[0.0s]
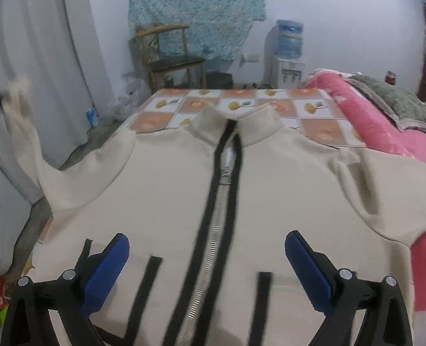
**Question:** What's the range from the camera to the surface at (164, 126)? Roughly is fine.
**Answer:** 17 inches.

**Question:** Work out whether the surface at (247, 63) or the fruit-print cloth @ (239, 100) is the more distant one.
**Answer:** The surface at (247, 63).

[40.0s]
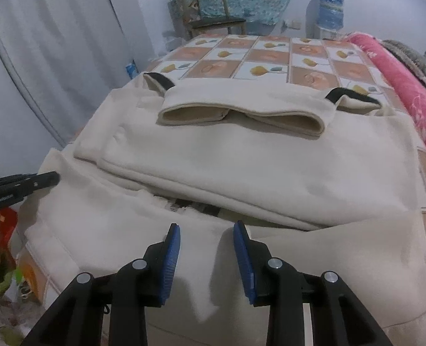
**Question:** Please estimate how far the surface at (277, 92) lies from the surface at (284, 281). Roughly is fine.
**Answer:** 8 inches.

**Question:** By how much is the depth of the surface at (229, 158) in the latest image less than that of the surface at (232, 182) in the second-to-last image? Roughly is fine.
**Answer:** 4 inches.

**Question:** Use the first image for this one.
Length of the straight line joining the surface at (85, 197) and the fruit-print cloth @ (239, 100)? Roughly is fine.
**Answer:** 17 inches.

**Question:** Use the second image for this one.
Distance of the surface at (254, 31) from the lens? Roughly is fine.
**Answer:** 58 inches.

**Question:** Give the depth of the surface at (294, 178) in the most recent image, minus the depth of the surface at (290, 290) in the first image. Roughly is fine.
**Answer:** -1 inch.

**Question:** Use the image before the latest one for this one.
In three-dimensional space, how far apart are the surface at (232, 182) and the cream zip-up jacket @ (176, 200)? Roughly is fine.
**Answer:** 3 inches.

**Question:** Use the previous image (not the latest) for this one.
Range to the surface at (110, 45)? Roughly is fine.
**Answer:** 50 inches.

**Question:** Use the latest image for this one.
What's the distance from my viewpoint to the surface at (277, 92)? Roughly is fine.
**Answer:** 8 inches.

